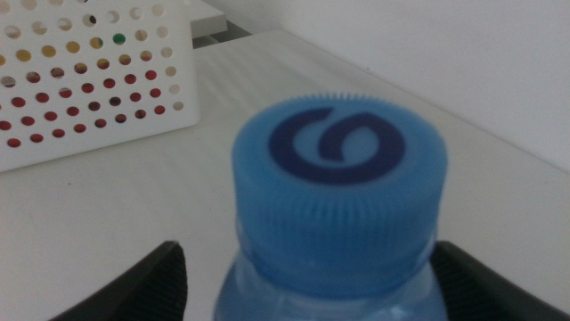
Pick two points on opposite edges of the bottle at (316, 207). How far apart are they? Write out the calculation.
Actual size ≈ 13.6 cm
Edges: (237, 207), (437, 207)
Apparent size = 437 − 237 = 200 px
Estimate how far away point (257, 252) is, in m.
0.25
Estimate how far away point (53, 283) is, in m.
0.24
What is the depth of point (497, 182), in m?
0.28
